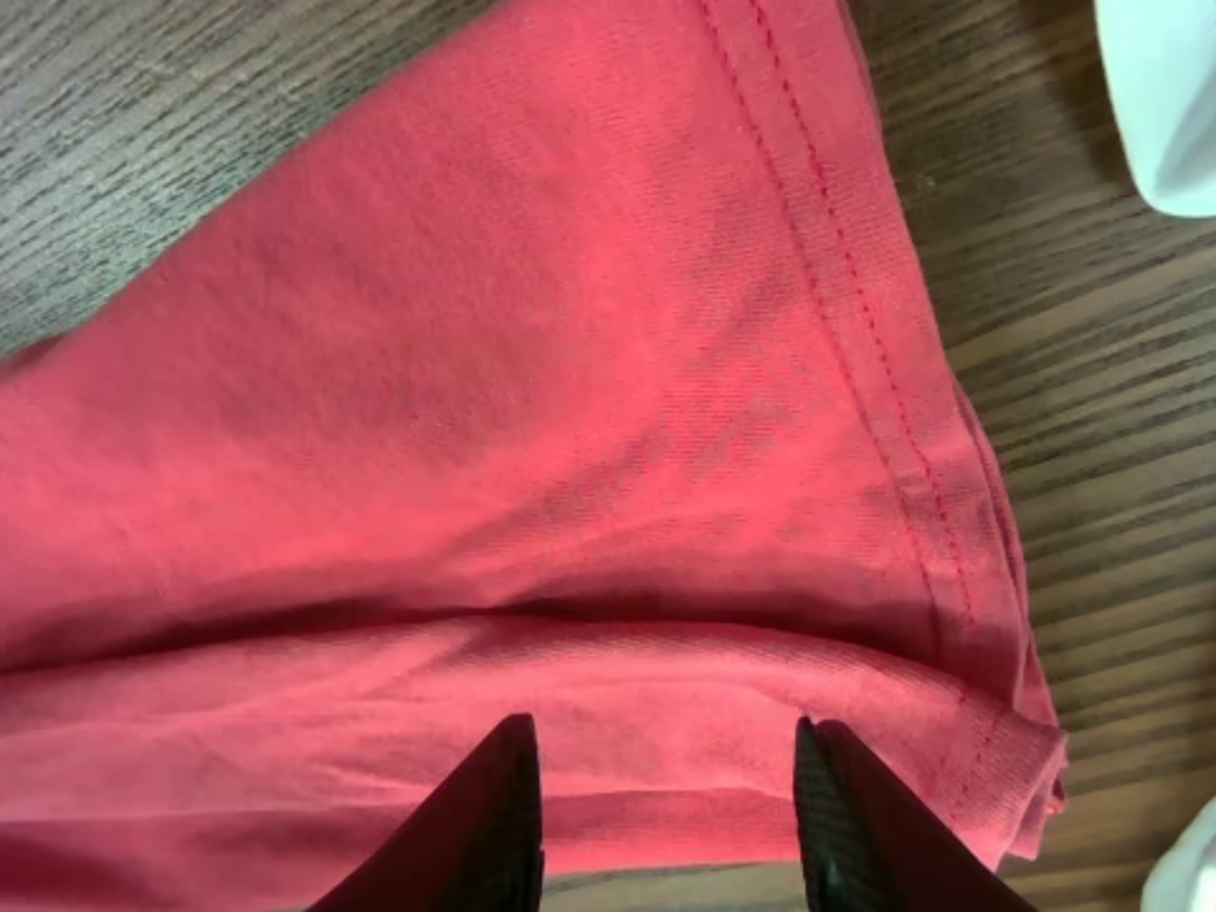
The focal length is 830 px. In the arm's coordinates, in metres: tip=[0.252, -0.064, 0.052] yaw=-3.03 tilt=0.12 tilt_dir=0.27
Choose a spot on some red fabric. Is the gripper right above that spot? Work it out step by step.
Red fabric: pixel (505, 442)
Spot straight below the gripper: (725, 507)
Error right in the picture: about -0.040 m
Error up in the picture: about 0.010 m
Picture right, in the arm's axes = (cos(yaw), sin(yaw)) = (cos(-3.03), sin(-3.03)) = (-0.994, -0.111)
Picture up, in the arm's axes = (-sin(yaw), cos(yaw)) = (0.111, -0.994)
Move = error right * picture right + error up * picture up = -0.040 * (-0.994, -0.111) + 0.010 * (0.111, -0.994) = (0.041, -0.006) m
Target = tip + move = (0.252, -0.064) + (0.041, -0.006) = (0.293, -0.070) m
Distance to move = sqrt(0.041^2 + (-0.006)^2) = 0.041 m
Lined up (within 0.02 m)? 0.041 >= 0.02, so no
